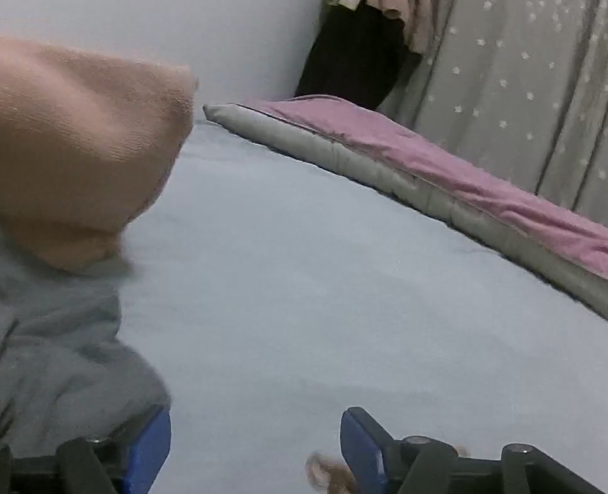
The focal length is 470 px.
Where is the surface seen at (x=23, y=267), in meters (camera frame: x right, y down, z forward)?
(-0.193, 0.010, 0.284)

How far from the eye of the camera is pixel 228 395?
0.897ft

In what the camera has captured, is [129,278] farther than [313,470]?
Yes

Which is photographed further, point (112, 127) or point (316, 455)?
point (112, 127)

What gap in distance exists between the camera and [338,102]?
4.571 feet

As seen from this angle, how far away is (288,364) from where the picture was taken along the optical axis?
1.063 ft

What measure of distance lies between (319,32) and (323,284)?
206.1cm

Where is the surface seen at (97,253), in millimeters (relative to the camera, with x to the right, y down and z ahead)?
(-173, 2, 368)

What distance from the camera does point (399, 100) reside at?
2293 mm

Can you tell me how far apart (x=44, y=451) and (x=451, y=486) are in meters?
0.170

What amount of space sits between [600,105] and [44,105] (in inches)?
86.26

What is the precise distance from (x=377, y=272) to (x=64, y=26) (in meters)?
1.281

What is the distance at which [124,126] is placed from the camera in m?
0.301

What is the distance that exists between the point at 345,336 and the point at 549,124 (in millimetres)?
1971

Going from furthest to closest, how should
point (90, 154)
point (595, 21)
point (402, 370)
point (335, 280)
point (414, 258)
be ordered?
point (595, 21) → point (414, 258) → point (335, 280) → point (402, 370) → point (90, 154)

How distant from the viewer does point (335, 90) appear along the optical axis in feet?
6.983

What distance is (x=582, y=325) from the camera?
2.012 ft

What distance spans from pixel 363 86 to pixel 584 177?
43.68 inches

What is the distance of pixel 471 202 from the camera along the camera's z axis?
2.715ft

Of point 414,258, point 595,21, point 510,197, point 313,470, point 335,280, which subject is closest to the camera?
point 313,470

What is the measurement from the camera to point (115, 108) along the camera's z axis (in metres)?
0.299

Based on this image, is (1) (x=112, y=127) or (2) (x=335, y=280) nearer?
(1) (x=112, y=127)

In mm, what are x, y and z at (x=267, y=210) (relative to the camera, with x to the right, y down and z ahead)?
(-47, -48, 610)
